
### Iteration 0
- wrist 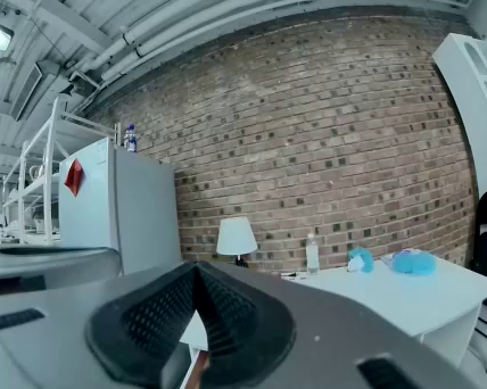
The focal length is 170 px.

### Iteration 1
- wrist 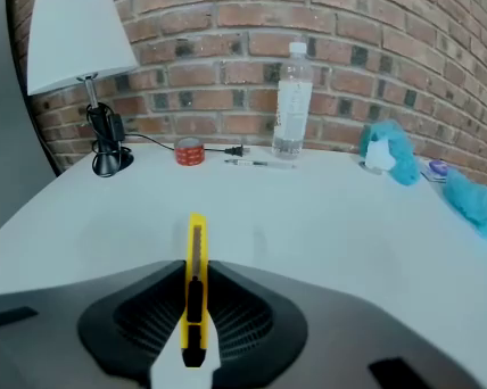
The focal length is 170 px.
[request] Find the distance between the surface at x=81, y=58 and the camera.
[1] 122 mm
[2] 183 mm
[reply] 1
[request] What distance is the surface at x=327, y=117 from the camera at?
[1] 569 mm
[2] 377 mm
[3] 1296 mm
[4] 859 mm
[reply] 2
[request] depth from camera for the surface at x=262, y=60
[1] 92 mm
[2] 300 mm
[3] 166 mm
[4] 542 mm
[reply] 2
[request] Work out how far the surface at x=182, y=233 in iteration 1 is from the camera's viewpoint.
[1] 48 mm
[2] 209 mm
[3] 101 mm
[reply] 2
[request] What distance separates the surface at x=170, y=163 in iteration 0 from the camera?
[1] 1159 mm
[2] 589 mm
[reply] 1

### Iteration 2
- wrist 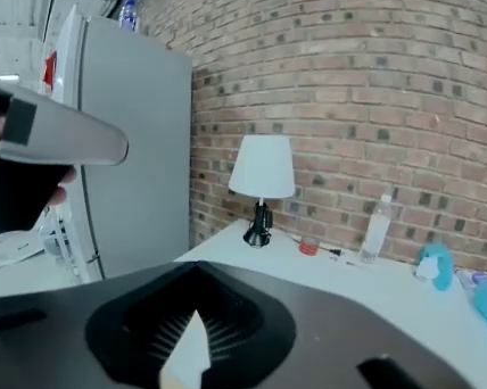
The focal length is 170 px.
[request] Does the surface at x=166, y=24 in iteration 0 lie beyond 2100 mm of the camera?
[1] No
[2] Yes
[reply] 1
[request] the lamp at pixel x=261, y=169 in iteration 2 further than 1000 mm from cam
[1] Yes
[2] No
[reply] 2
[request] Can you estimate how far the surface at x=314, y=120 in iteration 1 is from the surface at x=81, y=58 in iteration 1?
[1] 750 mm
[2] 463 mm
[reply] 2
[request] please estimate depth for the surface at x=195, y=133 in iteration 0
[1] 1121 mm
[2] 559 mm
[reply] 1
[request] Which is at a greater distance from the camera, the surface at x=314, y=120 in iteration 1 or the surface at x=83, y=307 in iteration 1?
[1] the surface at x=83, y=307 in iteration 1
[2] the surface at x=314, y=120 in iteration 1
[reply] 2
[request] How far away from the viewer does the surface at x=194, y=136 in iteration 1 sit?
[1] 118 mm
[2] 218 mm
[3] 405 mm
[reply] 3
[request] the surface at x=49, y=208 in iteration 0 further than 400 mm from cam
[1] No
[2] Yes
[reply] 2
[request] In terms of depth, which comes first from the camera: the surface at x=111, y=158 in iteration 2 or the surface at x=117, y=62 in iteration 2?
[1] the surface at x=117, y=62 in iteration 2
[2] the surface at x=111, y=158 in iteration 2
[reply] 2
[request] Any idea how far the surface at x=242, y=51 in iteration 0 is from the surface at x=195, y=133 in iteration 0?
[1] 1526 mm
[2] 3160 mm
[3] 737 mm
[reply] 3
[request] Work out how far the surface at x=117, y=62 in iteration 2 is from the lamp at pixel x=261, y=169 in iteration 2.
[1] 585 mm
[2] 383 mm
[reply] 1
